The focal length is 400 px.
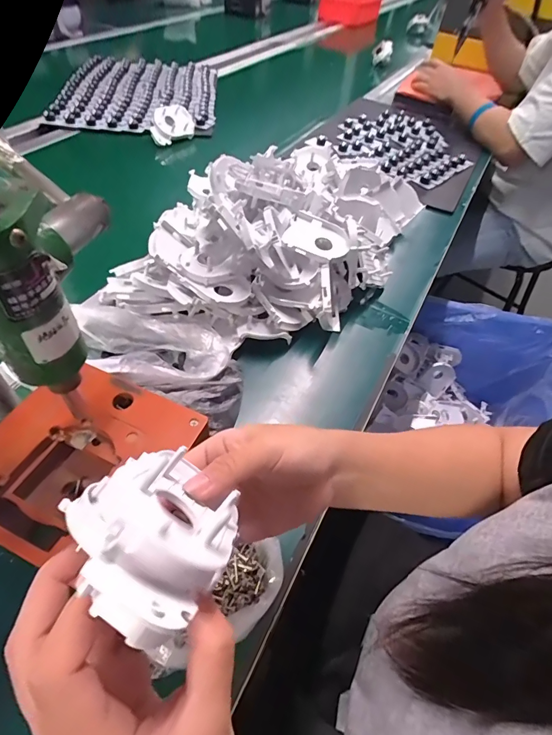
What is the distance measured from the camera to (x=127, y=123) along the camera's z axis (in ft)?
2.694

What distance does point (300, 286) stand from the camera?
0.473 meters

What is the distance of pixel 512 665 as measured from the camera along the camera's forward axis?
20.0 cm

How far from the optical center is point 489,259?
1048 millimetres

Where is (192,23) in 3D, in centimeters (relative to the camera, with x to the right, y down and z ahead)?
(-33.2, -136.5, 156.9)

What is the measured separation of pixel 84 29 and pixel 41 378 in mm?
1446

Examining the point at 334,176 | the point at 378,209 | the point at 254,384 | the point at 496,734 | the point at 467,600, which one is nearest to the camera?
the point at 496,734

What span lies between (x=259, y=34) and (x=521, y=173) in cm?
128.5

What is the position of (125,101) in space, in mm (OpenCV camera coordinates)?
(-331, -588, 872)

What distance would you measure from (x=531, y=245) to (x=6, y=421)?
1164mm

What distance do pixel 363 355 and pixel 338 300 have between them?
0.084 m

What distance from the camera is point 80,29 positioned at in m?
1.168

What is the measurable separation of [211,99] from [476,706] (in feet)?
3.622

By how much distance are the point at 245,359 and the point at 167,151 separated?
60.3 centimetres

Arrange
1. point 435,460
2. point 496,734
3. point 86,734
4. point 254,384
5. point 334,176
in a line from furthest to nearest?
point 334,176, point 254,384, point 435,460, point 496,734, point 86,734

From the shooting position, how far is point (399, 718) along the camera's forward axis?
25.6cm

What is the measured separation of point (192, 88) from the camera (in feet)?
3.168

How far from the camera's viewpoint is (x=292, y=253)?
1.572 ft

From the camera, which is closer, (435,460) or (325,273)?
(435,460)

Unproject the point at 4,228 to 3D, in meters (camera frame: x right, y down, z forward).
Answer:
(-0.119, -0.061, 0.173)

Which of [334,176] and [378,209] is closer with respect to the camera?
[378,209]

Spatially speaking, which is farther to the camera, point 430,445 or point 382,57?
point 382,57

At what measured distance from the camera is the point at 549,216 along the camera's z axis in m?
0.938
